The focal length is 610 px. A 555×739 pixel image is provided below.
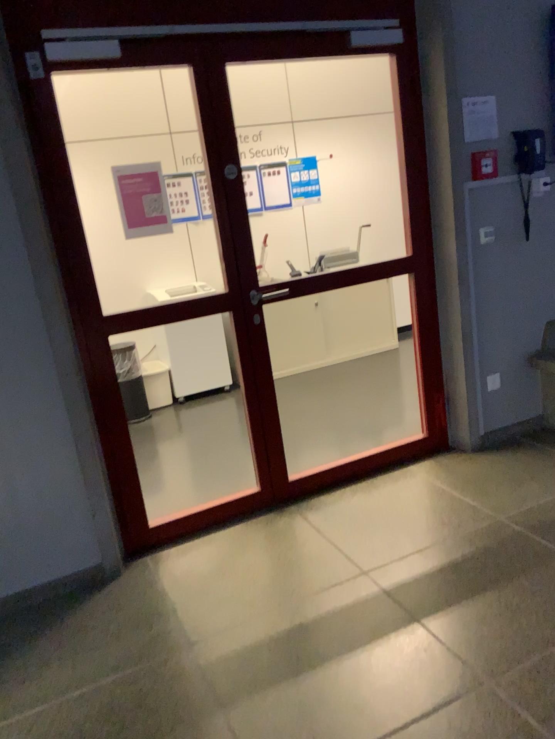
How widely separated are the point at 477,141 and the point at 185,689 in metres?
2.75

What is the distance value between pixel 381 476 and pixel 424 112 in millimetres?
1847

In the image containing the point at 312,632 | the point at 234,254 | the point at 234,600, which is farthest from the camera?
the point at 234,254

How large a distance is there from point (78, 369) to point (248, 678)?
4.33 feet

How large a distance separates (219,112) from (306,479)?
5.81ft

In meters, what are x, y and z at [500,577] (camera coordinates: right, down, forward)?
(0.83, 0.80, 2.26)

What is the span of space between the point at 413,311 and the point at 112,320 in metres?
1.57

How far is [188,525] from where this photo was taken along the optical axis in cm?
289

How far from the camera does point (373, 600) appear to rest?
224cm

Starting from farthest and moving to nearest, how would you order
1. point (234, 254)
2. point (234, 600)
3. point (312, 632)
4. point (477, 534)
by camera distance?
point (234, 254) > point (477, 534) > point (234, 600) > point (312, 632)

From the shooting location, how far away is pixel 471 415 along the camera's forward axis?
11.0ft

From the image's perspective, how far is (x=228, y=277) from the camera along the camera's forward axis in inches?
110

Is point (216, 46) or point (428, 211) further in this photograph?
point (428, 211)

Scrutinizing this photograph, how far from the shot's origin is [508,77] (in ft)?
10.1

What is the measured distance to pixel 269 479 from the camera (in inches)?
118

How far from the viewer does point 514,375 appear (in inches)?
135

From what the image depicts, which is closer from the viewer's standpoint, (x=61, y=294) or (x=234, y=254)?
(x=61, y=294)

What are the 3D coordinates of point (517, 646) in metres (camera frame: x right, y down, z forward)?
(0.76, 0.90, 1.93)

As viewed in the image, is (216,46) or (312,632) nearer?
(312,632)

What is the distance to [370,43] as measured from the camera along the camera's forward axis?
2789 millimetres

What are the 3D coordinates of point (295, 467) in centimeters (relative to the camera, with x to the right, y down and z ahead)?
(10, 59, 338)

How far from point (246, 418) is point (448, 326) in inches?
46.5

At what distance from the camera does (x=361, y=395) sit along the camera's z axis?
464cm
